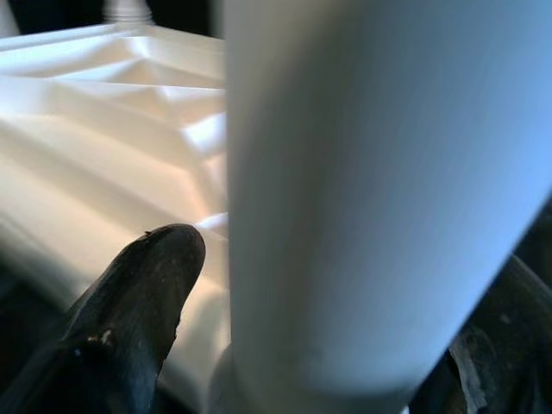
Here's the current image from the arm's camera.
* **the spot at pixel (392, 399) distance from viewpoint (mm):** 68
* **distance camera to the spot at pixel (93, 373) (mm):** 56
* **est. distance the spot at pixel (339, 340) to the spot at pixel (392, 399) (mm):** 24
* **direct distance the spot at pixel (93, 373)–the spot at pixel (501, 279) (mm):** 73
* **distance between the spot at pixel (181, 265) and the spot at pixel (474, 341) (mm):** 64
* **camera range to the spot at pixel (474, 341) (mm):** 66
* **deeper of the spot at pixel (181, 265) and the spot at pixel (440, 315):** spot at pixel (181, 265)
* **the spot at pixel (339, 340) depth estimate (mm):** 56
